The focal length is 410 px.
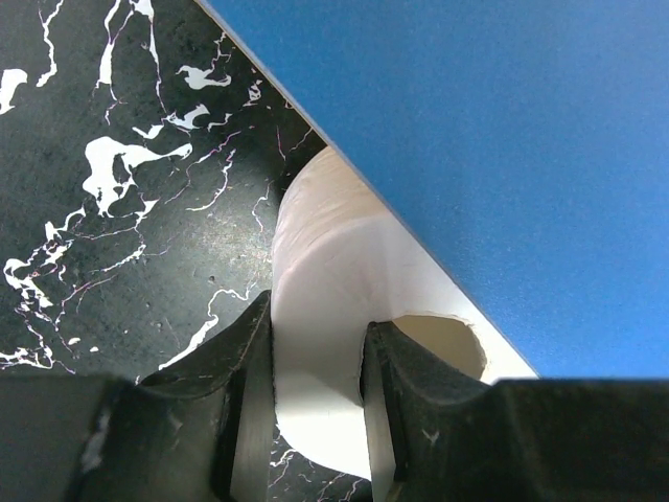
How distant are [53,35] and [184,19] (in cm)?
5.5

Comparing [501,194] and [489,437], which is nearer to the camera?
[489,437]

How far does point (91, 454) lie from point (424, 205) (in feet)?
0.20

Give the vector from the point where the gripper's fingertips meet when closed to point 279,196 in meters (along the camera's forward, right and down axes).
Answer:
(0.068, -0.023, -0.049)

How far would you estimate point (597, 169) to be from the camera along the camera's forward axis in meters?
0.07

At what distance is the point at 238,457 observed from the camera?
0.232 feet

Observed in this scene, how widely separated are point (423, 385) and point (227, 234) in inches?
6.66

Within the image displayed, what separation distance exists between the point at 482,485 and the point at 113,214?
0.702 feet

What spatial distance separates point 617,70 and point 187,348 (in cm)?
24.1

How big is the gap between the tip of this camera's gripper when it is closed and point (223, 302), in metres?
0.11

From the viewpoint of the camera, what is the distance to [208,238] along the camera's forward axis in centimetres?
22.1

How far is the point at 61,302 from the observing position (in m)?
0.22

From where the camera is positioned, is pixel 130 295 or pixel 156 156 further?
pixel 130 295

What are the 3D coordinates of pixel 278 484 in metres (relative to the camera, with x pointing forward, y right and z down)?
(0.311, -0.037, 0.177)

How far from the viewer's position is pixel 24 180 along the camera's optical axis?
0.19 metres

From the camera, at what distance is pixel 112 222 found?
209 millimetres

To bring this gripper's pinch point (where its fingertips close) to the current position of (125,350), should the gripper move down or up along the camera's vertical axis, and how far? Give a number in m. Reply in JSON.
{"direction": "down", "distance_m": 0.039}

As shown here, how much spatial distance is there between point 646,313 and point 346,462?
0.10 m

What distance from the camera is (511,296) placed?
88mm

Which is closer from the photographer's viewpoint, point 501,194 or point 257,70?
point 501,194

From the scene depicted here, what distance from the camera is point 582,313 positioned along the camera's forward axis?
0.09 meters

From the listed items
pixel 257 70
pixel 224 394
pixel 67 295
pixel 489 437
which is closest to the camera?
pixel 489 437

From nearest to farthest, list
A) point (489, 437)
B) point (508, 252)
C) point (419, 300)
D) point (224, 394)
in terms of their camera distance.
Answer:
point (489, 437) → point (224, 394) → point (508, 252) → point (419, 300)

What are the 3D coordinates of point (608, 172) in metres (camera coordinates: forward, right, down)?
(0.076, 0.053, -0.015)

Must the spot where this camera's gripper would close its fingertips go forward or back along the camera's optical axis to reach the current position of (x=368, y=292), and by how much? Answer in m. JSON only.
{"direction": "back", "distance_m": 0.036}

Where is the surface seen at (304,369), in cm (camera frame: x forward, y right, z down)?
(12.3, -0.7, 3.5)

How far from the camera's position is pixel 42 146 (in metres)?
0.19
